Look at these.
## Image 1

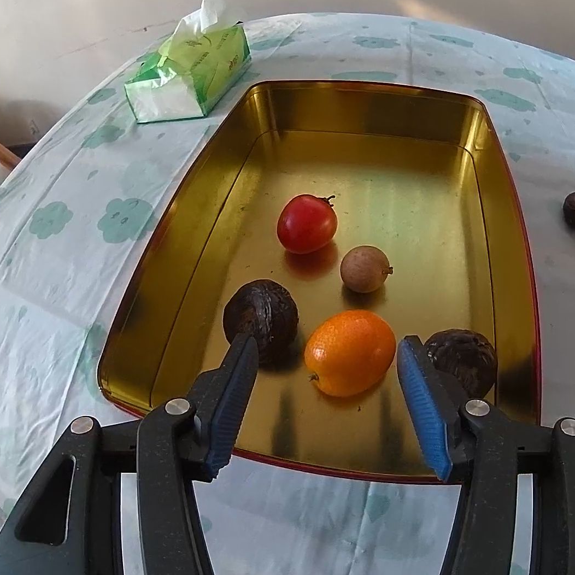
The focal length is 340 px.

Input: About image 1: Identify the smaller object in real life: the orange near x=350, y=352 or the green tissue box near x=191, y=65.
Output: The orange.
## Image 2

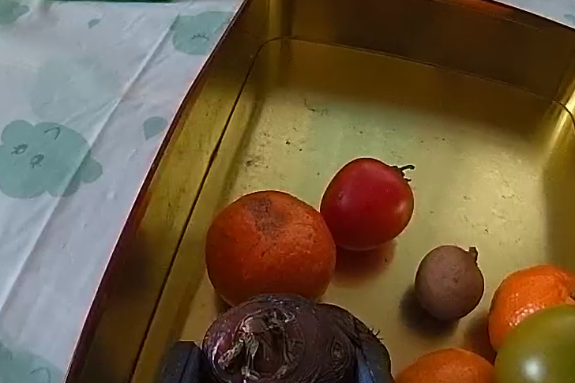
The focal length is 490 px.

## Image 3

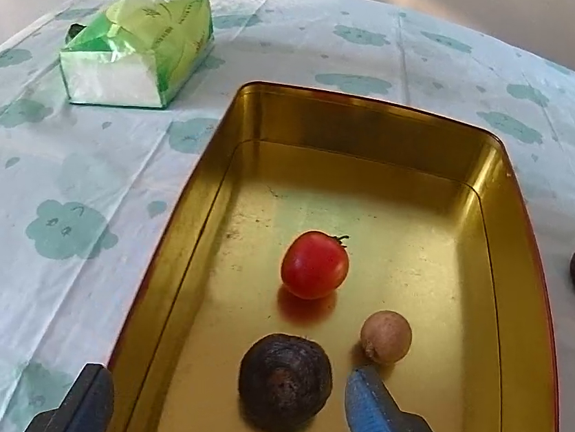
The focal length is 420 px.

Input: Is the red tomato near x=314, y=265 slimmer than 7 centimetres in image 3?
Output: Yep.
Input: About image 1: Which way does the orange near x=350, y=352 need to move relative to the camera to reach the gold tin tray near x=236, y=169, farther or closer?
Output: Farther.
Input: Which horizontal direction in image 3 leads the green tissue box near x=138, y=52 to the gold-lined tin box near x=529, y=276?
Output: Right.
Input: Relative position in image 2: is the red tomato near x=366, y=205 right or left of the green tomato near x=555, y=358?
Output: Left.
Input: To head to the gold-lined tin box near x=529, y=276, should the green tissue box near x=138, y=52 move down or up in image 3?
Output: Down.
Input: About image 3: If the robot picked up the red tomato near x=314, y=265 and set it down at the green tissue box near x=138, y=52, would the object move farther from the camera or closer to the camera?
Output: Farther.
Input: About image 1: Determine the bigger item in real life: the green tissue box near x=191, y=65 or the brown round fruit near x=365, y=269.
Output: The green tissue box.
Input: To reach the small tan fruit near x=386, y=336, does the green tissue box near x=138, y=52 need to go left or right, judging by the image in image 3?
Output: Right.
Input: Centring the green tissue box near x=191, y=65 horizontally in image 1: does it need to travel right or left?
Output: Right.
